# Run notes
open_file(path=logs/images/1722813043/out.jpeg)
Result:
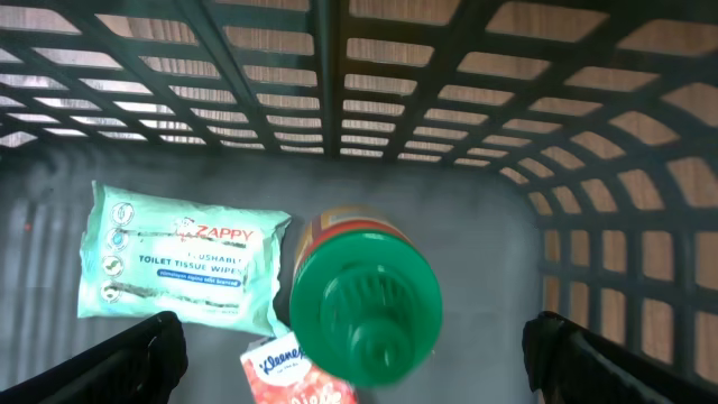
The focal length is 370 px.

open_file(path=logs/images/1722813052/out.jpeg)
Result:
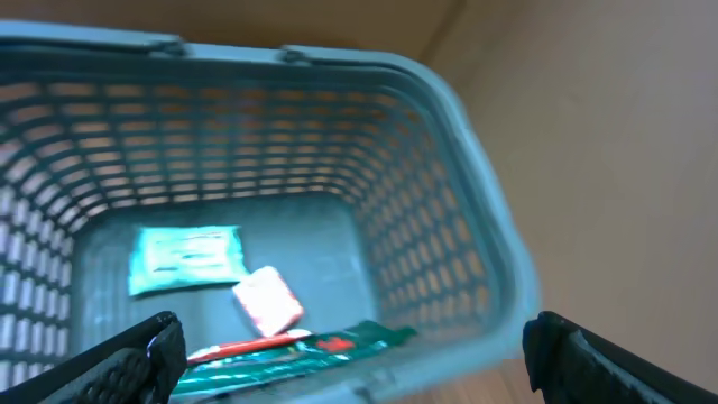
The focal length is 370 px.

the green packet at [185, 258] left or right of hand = left
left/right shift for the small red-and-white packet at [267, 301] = left by 11 cm
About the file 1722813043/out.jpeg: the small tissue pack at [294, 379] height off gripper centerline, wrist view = down by 12 cm
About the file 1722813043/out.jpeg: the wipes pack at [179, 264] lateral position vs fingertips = left by 10 cm
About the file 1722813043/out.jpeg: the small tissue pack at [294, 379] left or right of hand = left
